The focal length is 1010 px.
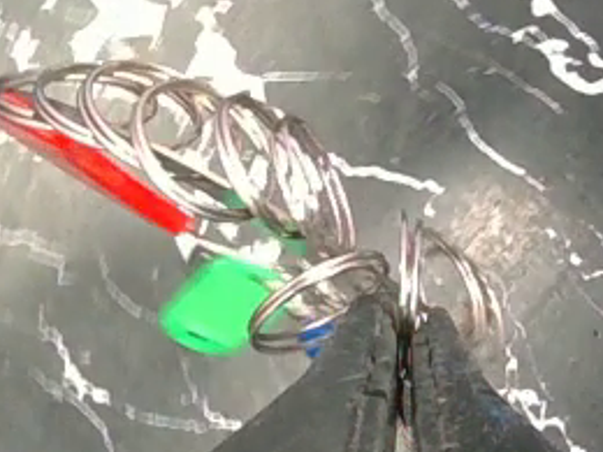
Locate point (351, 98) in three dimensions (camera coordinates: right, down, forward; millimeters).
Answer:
(18, -43, 341)

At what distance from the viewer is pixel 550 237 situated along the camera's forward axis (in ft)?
1.156

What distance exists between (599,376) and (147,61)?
19.1cm

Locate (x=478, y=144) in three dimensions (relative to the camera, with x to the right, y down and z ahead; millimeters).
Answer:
(63, -29, 349)

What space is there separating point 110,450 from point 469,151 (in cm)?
15.4

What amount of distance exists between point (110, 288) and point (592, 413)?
0.566ft

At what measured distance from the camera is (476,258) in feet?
1.137

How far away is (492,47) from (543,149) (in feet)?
0.134

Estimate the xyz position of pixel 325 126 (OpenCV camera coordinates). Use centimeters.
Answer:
(0.9, -3.4, 33.9)

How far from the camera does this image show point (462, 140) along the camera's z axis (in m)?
0.348

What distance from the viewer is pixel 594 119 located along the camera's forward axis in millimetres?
359

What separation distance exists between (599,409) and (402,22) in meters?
0.155

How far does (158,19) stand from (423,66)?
0.297 ft

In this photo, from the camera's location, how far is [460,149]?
1.140 ft

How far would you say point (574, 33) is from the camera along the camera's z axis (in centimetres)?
36.0

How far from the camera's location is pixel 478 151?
349mm

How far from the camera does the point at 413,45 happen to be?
1.137ft

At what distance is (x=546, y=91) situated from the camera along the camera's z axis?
0.356 metres
